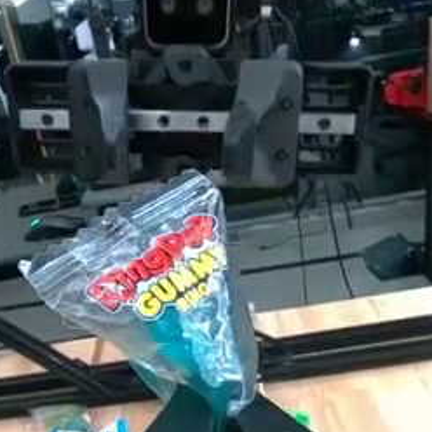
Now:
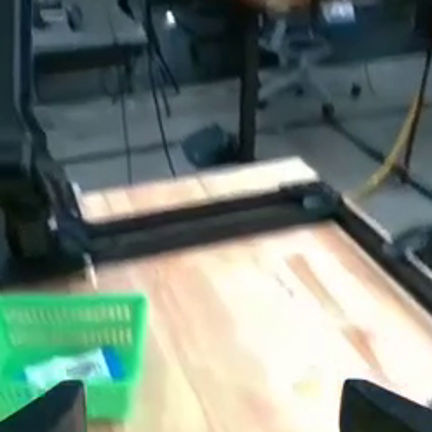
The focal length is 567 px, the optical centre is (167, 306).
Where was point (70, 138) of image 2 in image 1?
[251, 251]
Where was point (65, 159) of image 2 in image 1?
[245, 270]
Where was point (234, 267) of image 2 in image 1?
[403, 391]
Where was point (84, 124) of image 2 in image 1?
[265, 236]
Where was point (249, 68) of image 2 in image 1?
out of view
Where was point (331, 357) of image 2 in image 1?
out of view
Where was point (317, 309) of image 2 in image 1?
out of view
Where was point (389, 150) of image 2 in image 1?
out of view
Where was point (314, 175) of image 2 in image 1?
out of view
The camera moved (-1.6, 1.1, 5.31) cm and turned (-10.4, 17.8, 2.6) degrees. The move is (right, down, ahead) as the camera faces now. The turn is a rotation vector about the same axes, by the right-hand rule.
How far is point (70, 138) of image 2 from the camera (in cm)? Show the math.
In image 1: (251, 251)
Lens distortion: small
Corrected for the turn = (251, 251) rotated by (10.4, -17.8, -2.6) degrees = (68, 143)
Disparity in y = 143 - 138 = 5 px, too small to triangulate
Estimated depth ≈ 312.3 cm
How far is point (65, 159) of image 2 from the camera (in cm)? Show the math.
In image 1: (245, 270)
Lens distortion: small
Corrected for the turn = (245, 270) rotated by (10.4, -17.8, -2.6) degrees = (62, 163)
Disparity in y = 163 - 159 = 4 px, too small to triangulate
Estimated depth ≈ 291.2 cm
